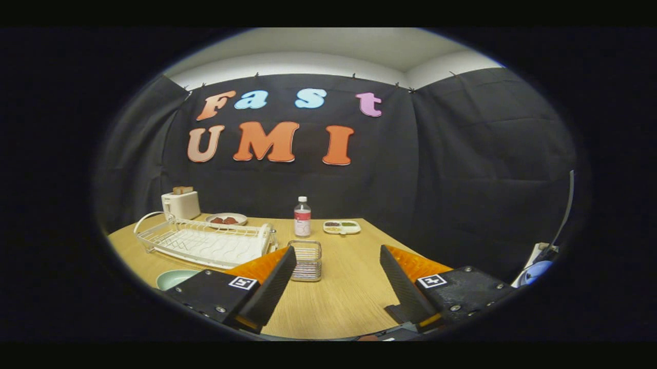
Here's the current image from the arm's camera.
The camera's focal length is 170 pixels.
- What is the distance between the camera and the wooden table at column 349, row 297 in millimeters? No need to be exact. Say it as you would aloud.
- two hundred seventy millimetres
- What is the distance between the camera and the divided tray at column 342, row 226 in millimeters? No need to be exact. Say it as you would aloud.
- seven hundred twenty-eight millimetres
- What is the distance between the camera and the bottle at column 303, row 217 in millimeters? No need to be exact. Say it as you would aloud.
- five hundred seventy-seven millimetres
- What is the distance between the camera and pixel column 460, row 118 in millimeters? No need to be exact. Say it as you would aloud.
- six hundred sixteen millimetres
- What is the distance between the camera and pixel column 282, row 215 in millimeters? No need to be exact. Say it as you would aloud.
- eight hundred fifty millimetres
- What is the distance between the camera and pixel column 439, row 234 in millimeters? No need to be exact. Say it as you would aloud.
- seven hundred sixty-five millimetres
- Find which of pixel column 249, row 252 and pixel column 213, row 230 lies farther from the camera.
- pixel column 213, row 230
